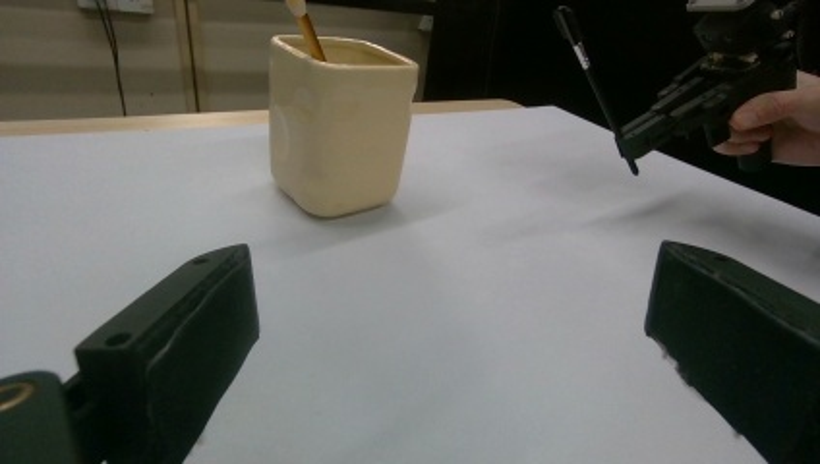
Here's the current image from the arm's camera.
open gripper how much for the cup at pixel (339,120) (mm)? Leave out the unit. 97
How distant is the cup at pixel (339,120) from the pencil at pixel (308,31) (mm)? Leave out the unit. 52
